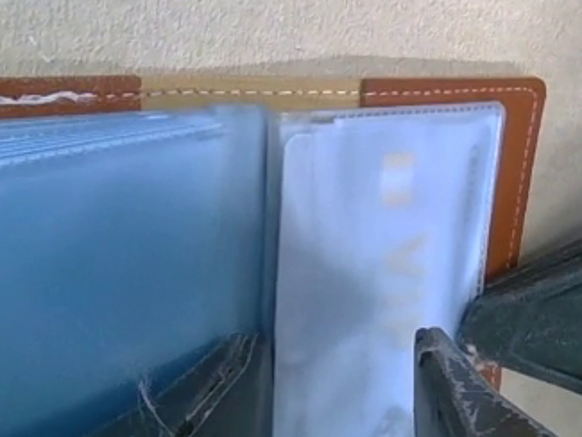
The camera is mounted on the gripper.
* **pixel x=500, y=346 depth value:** 17.5 cm
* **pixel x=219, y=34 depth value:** 13.8 cm
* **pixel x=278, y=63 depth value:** 14.5 cm
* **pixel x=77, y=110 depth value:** 12.7 cm
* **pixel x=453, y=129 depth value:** 16.3 cm
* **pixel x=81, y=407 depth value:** 13.4 cm
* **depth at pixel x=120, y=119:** 12.9 cm
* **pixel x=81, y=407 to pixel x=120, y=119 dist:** 4.9 cm
